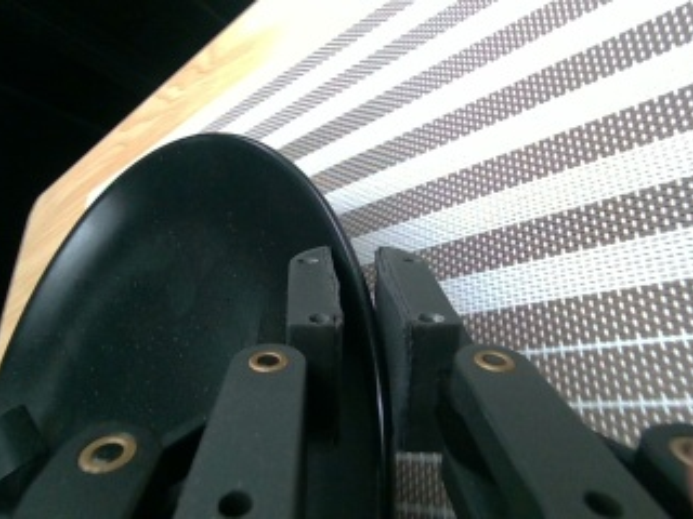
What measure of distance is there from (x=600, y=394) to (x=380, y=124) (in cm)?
11.5

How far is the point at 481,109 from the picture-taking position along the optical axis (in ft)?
0.494

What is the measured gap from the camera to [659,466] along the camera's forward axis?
0.054 m

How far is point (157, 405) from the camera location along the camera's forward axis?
0.170 m

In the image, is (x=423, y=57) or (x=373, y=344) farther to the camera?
(x=423, y=57)

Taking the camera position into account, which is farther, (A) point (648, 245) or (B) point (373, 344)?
(A) point (648, 245)

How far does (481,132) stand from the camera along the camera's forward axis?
148 millimetres

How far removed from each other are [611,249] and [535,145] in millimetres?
37

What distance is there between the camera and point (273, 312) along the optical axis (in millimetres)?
139

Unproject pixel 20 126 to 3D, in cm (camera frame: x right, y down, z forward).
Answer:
(-75.4, -30.9, 103.4)

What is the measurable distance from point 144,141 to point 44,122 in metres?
0.979

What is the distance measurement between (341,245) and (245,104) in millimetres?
170

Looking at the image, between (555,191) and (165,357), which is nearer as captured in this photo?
(555,191)

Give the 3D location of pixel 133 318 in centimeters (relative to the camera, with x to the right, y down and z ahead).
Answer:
(-9.0, 2.5, 19.2)

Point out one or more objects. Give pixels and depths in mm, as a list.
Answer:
- black plate (172,284): 186 mm
- striped placemat (596,163): 124 mm

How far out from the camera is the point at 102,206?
0.207 meters

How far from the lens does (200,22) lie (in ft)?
3.723

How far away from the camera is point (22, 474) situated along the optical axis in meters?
0.181
